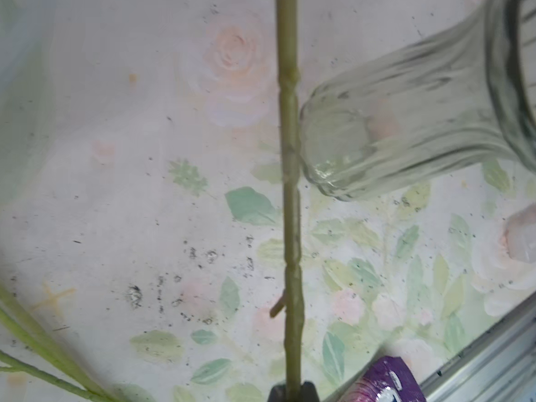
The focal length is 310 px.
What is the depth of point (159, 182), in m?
0.262
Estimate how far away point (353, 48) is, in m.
0.302
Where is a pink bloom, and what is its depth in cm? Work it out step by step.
Location: (348, 305)
Opposite edges: (333, 293), (360, 318)
Size in the image = √((360 - 333)² + (318 - 293)²) = 37 px
Physical size ≈ 4.0 cm
Depth = focal length · physical size / size in the image = 310 · 4.0 / 37 = 33.5 cm
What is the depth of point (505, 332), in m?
0.391
